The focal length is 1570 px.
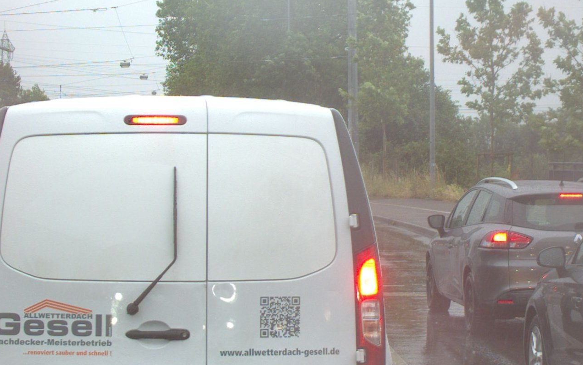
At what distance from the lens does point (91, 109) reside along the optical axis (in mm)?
5847

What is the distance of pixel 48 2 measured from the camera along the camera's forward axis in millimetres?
5719

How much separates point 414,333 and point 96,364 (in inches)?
46.5

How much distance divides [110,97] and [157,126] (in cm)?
20

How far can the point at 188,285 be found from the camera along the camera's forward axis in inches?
226

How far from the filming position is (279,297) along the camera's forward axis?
5.78 metres

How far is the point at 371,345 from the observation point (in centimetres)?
579

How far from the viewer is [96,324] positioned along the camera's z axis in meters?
5.76

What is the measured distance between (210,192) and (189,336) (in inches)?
21.0

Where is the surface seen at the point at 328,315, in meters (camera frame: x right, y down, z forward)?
(0.14, 0.49, 5.81)

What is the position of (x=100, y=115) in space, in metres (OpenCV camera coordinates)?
(-0.72, -0.25, 5.85)

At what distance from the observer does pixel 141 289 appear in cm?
574

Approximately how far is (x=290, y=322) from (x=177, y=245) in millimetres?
502

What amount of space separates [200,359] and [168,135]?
1004 mm

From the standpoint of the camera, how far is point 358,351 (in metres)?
5.83

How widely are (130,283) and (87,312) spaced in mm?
192

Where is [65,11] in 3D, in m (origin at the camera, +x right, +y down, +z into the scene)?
(-0.83, -0.62, 5.75)

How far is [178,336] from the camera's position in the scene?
575 centimetres
